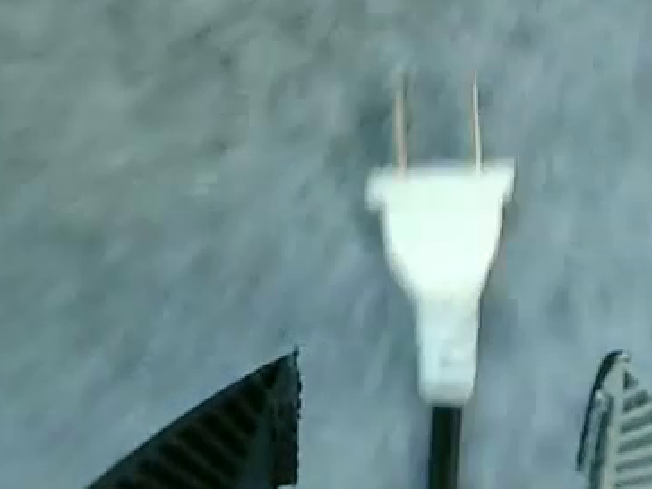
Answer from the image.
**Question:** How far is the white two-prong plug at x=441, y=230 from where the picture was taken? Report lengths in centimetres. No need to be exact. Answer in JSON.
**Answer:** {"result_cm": 14}

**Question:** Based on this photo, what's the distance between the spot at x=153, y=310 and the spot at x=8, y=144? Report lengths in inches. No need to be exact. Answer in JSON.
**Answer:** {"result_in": 2}

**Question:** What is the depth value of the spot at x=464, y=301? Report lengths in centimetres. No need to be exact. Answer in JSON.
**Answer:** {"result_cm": 15}

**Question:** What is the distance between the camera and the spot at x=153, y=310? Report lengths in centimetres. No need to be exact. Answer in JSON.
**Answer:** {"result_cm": 17}

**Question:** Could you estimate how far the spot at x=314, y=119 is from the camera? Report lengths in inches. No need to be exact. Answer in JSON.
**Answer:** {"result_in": 6}

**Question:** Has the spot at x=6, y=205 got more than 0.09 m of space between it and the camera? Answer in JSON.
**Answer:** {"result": true}

